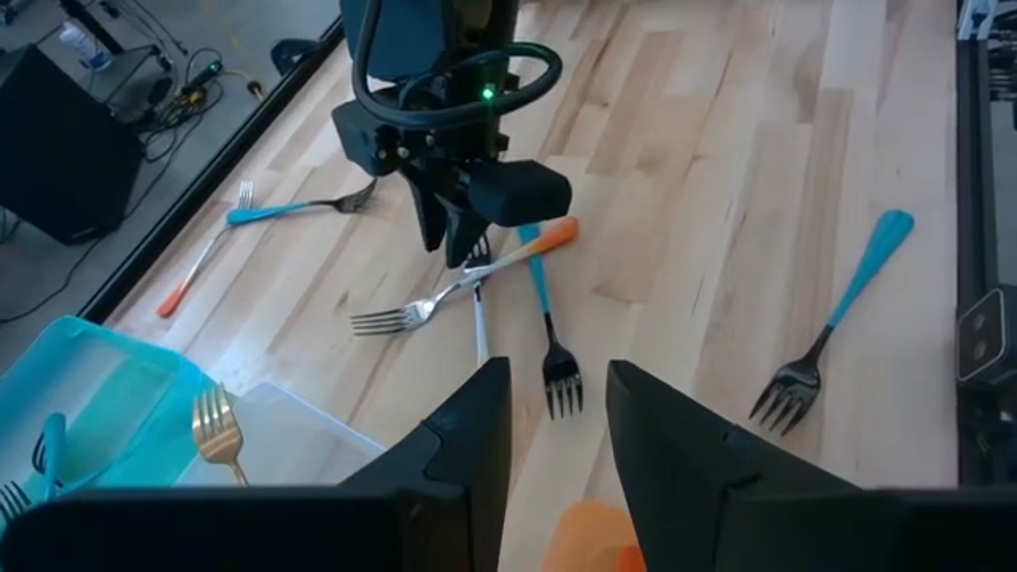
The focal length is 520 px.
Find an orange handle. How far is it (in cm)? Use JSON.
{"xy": [560, 235], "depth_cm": 43.3}
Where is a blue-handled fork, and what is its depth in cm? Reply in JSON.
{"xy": [792, 390], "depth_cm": 31.7}
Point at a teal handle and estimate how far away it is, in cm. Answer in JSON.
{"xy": [895, 224], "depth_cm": 35.8}
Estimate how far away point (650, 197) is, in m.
0.435
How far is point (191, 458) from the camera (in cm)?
40.6
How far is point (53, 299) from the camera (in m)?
2.037
